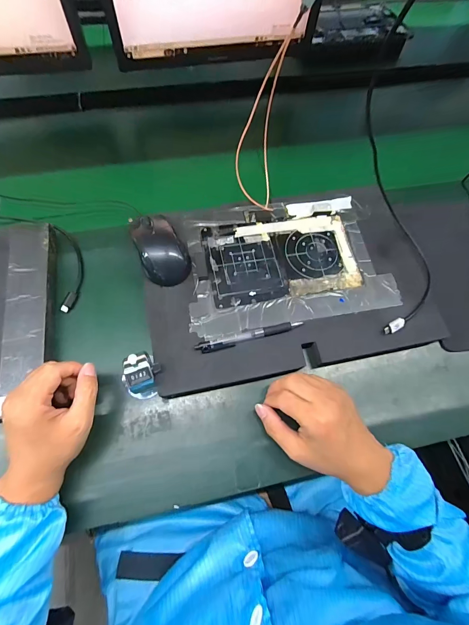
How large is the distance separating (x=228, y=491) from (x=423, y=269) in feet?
1.288

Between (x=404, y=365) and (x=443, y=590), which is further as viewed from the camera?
(x=404, y=365)

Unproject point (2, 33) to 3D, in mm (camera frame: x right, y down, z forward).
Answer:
(-365, -441, 481)

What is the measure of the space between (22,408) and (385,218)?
52.3 centimetres

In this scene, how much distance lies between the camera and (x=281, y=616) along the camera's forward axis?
0.265 metres

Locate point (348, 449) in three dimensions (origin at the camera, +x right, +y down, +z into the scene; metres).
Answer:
(0.119, 0.142, 0.328)

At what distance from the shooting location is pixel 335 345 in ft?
1.333

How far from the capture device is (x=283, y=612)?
0.268m

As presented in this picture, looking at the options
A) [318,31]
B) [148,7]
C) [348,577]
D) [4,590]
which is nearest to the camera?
[4,590]

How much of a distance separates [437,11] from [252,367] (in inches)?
45.22

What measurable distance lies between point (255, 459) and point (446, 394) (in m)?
0.264

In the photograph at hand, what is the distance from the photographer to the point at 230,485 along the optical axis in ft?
1.175

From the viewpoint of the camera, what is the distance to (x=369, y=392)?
41.2 cm

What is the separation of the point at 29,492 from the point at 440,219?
61.6 cm

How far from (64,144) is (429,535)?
0.883m

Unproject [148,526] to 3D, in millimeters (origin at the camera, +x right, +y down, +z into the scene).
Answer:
(-136, 340, 499)

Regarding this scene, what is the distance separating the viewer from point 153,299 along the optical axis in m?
0.403

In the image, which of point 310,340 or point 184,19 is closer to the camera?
point 310,340

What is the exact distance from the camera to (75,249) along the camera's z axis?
45.3 centimetres

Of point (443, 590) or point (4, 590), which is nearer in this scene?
point (4, 590)

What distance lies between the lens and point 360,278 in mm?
437

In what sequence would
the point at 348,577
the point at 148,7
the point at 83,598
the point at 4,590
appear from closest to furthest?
the point at 4,590, the point at 348,577, the point at 148,7, the point at 83,598

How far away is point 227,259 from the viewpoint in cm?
43.7
